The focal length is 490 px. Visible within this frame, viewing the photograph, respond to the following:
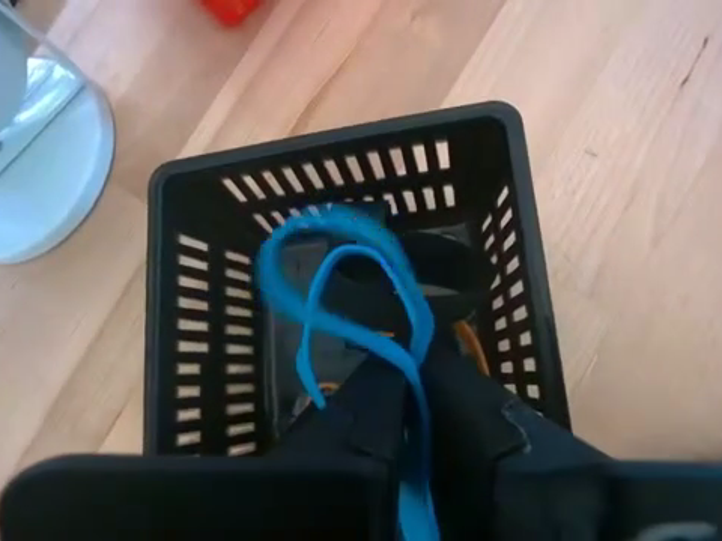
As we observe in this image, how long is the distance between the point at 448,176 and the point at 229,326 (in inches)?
3.62

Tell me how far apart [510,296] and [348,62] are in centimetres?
12.7

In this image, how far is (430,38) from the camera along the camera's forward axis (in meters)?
0.201

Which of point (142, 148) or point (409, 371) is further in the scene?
point (142, 148)

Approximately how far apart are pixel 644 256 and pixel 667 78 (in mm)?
67

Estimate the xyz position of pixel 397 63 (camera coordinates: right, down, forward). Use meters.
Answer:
(0.015, -0.086, 0.202)

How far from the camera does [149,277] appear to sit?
5.73 inches

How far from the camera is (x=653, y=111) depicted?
6.88 inches

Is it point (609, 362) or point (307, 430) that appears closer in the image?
point (307, 430)

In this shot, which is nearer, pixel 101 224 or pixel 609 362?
pixel 609 362

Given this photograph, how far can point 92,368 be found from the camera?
0.207 metres

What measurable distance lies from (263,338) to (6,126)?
0.158 meters

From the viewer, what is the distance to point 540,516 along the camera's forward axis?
0.156 ft

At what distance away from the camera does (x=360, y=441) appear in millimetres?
62

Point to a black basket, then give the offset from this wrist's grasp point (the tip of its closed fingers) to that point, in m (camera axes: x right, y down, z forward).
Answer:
[176, 226], offset (-0.069, -0.034, 0.046)

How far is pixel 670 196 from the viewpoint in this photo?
0.168 m

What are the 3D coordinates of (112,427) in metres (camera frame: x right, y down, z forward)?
(-0.103, 0.065, 0.199)

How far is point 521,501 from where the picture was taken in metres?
0.052

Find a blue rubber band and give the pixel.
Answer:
(325, 301)
